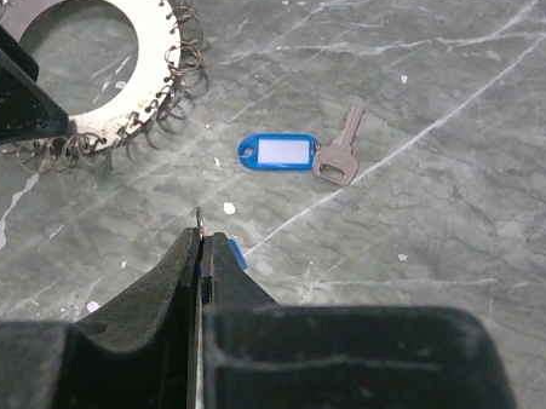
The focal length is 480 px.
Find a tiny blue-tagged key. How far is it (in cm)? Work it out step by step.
Position in the image: (288, 153)
Edge pixels: (238, 151), (314, 153)
Span in pixels = √((314 − 238)² + (153 − 151)²) = 76 px
Real span ≈ 4.4 cm
Distance = focal length × real span ÷ span in pixels = 480 × 4.4 ÷ 76 = 27.8 cm
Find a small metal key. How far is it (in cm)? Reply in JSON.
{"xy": [337, 165], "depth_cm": 27.2}
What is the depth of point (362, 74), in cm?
29.1
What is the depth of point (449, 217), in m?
0.256
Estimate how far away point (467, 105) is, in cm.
27.5
